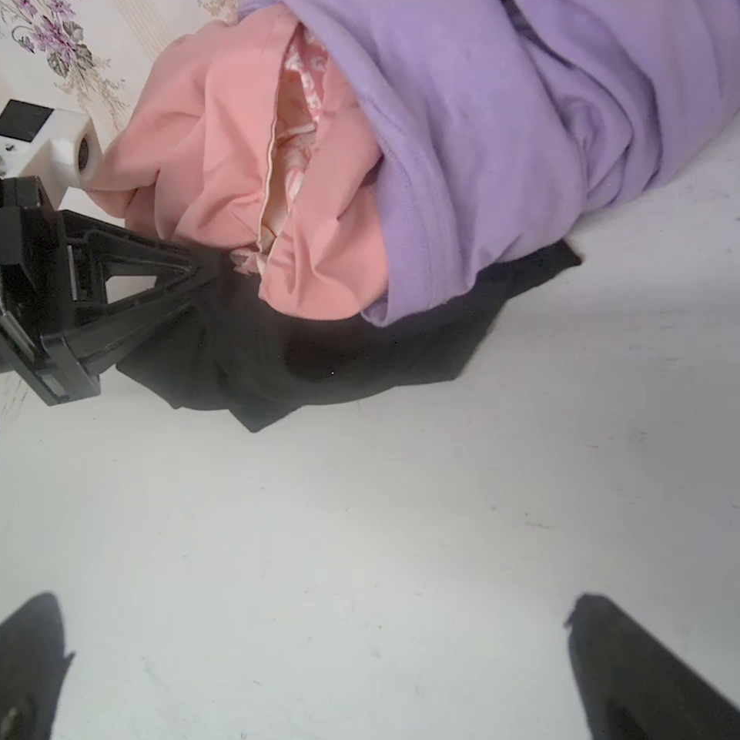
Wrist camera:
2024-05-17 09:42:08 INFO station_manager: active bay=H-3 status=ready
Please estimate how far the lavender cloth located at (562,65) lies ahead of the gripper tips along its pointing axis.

6.0 inches along the approach axis.

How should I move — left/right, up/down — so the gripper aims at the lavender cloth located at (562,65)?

Approximately 3.8 inches to the right and 3.2 inches up.

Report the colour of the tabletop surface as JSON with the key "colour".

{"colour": "white"}

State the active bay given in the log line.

The active bay is H-3.

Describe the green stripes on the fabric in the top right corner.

It has no green stripes; it's plain purple.

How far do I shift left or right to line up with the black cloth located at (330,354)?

Best guess: 0.4 inches to the right.

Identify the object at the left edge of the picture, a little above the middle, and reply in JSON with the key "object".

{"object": "robot gripper"}

